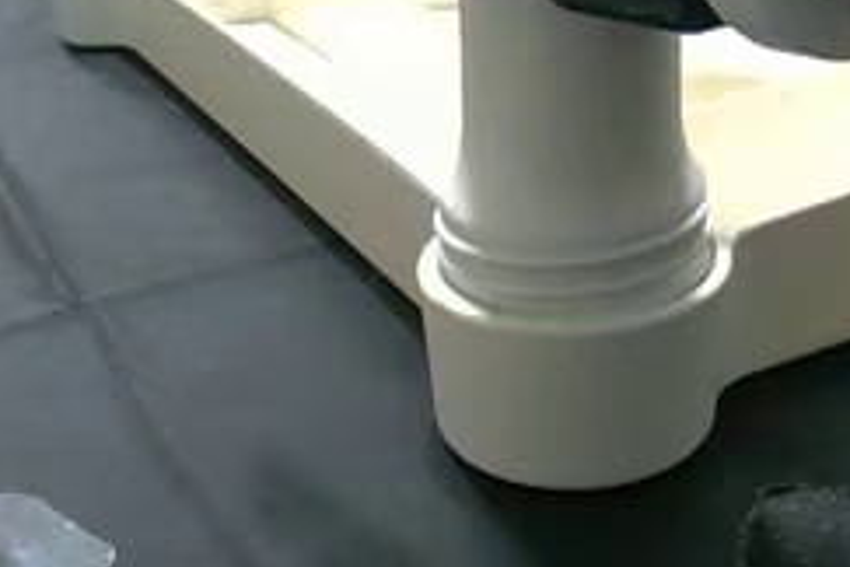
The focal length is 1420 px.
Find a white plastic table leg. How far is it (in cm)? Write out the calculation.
Pixel: (575, 117)
Endpoints: (435, 227), (715, 227)
Span in the image = 715 − 435 = 280 px
Actual span ≈ 5.0 cm
Distance = focal length × actual span ÷ span in the image = 1420 × 5.0 ÷ 280 = 25.4 cm
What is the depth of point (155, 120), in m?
0.46
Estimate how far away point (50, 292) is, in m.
0.37
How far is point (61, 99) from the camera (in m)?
0.49
